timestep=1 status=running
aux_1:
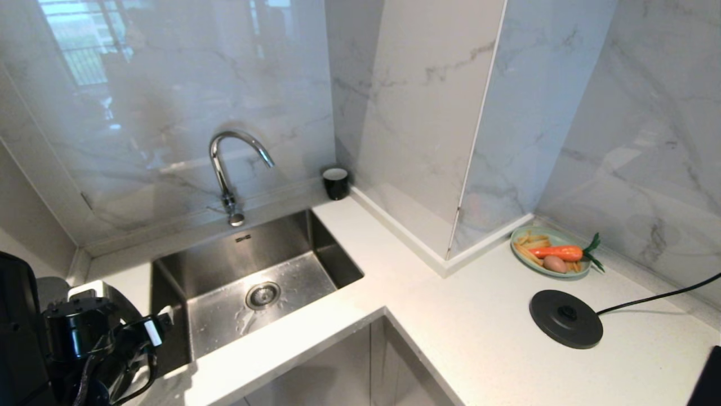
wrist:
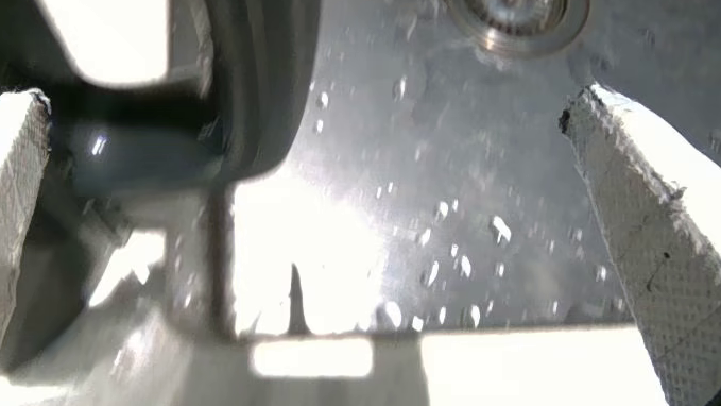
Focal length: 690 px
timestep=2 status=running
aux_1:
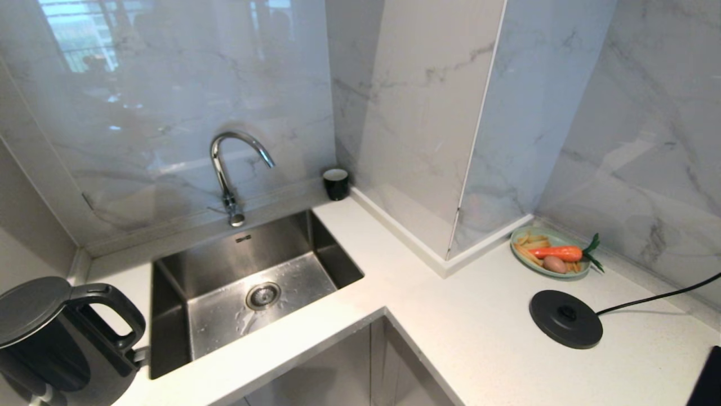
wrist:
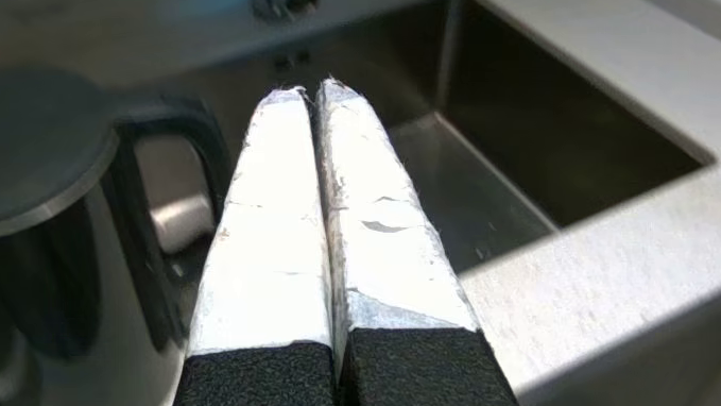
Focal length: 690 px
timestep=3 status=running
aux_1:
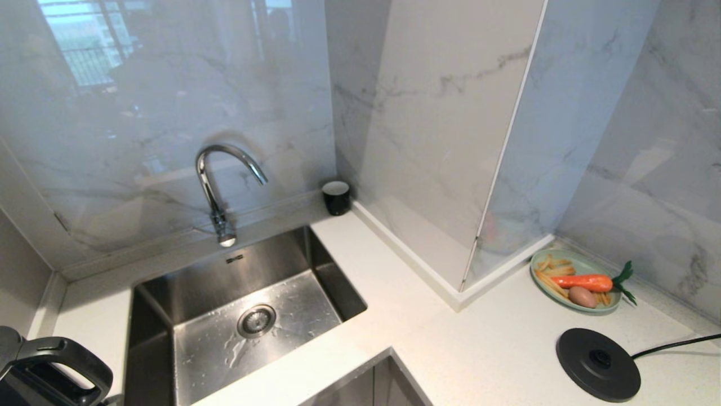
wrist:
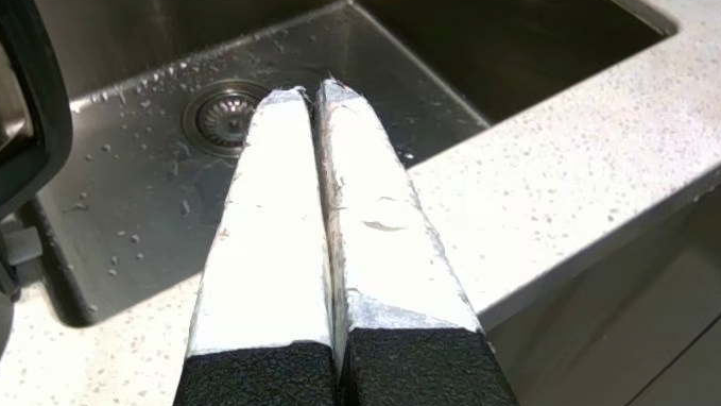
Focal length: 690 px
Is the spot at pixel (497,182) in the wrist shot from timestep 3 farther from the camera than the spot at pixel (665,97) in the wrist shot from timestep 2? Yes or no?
No
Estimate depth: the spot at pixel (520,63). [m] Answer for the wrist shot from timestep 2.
0.867 meters
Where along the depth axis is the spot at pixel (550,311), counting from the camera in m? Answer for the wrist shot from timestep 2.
0.566 meters
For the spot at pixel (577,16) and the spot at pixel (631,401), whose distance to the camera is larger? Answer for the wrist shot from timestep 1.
The spot at pixel (577,16)
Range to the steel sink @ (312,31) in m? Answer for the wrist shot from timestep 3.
0.841 meters
